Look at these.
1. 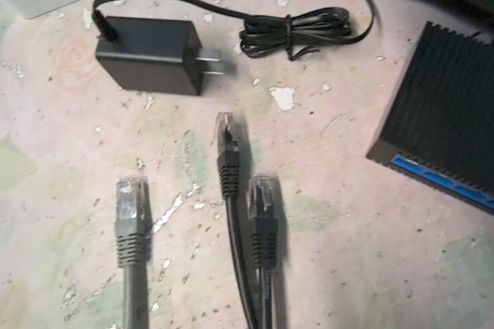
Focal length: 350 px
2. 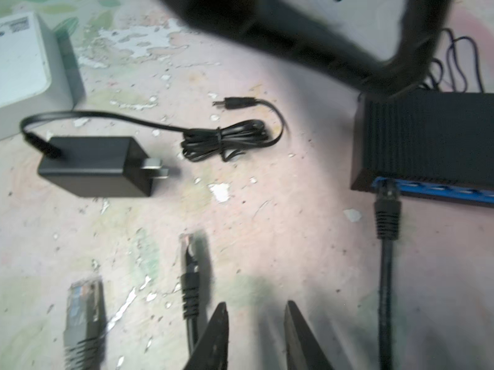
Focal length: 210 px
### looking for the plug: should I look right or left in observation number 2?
left

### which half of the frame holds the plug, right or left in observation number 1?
left

